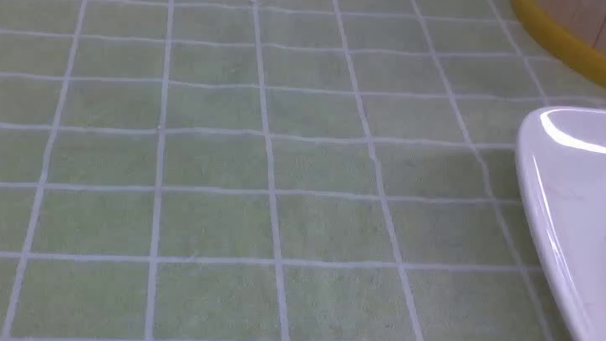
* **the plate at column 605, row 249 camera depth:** 0.319 metres.
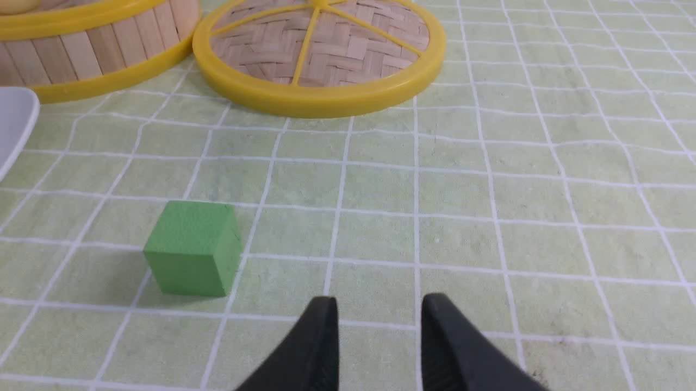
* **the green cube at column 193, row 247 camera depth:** 0.234 metres.
